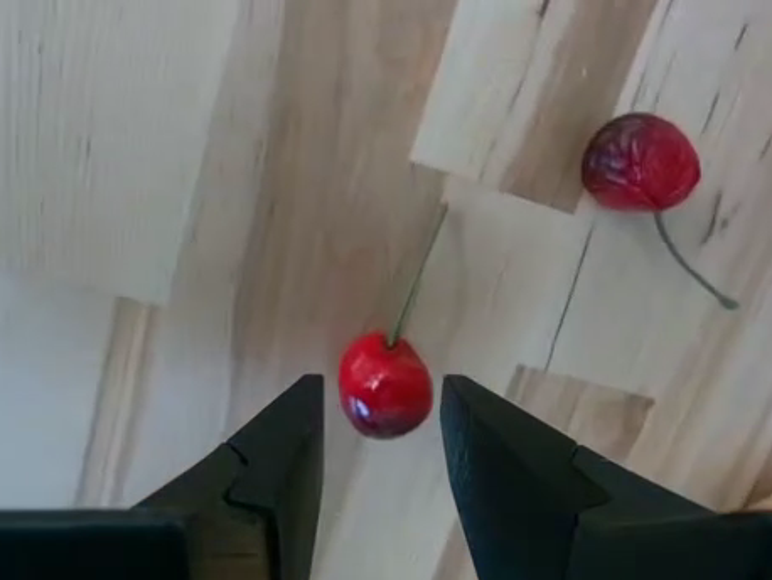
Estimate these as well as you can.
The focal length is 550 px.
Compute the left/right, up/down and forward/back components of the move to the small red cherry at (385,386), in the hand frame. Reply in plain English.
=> 0.001 m left, 0.002 m up and 0.004 m forward to reach the small red cherry at (385,386).
